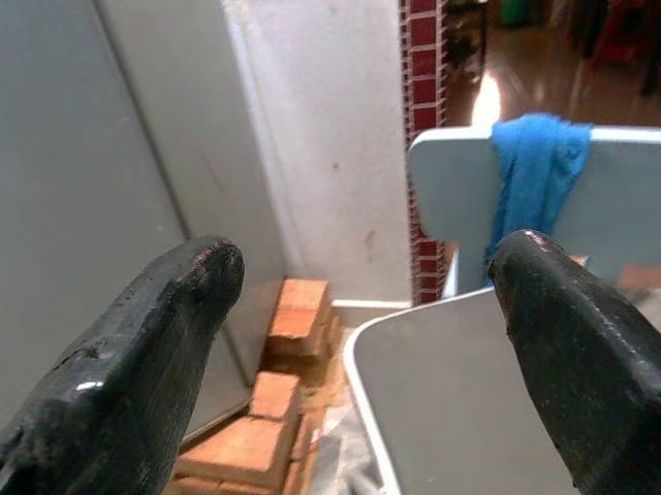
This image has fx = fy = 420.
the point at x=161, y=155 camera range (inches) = 21.9
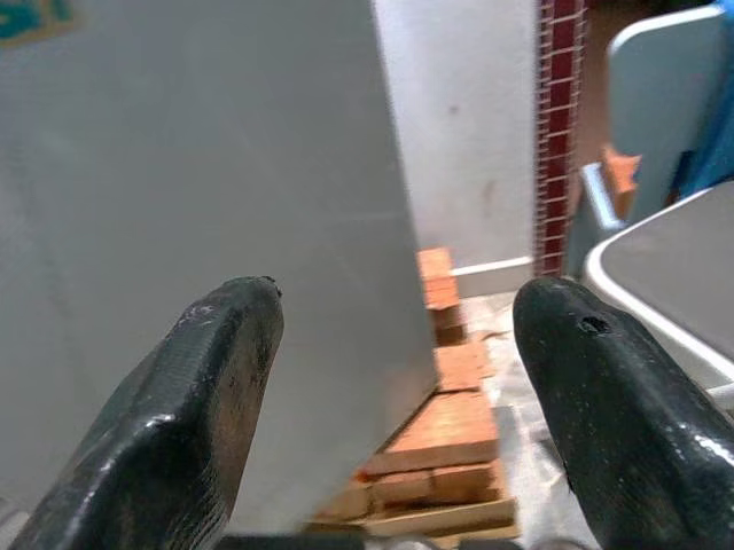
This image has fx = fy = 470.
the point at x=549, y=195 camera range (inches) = 40.3
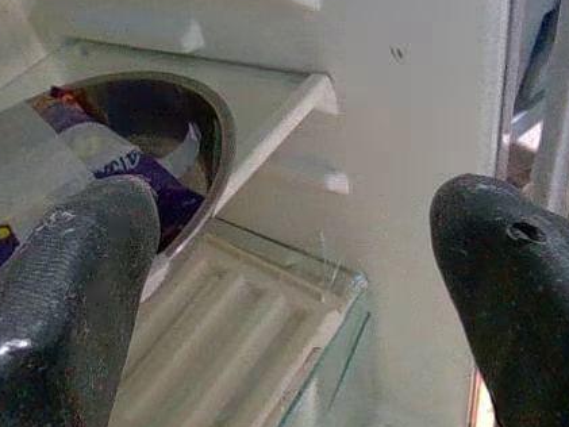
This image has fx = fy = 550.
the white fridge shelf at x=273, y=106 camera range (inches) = 11.1
